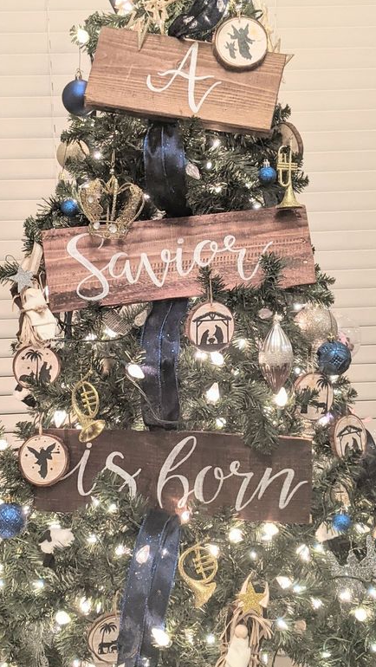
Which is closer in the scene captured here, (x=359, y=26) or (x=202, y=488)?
(x=202, y=488)

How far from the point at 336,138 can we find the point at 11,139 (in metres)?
1.00

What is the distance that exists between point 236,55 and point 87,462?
84 centimetres

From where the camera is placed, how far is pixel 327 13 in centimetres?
236

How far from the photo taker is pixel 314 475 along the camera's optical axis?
64.4 inches

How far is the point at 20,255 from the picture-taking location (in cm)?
239

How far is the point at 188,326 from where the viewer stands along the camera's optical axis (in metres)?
1.50

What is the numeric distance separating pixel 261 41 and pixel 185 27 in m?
0.16

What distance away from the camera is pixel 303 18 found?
236 centimetres

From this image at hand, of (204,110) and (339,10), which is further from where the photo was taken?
(339,10)

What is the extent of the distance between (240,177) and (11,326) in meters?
1.13

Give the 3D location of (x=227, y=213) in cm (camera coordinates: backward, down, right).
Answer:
(-153, -24, 8)

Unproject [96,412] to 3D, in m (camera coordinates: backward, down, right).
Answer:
(-1.54, 0.16, -0.18)

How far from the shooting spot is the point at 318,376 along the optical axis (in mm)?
1606

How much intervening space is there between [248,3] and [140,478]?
0.98 metres

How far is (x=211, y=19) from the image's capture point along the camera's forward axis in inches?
60.3

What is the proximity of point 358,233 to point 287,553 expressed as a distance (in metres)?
1.21

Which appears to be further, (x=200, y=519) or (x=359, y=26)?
(x=359, y=26)

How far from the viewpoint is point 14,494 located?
1.60 metres

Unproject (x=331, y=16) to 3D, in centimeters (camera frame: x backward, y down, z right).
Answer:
(-236, -96, 43)

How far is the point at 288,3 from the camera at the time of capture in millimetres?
2351
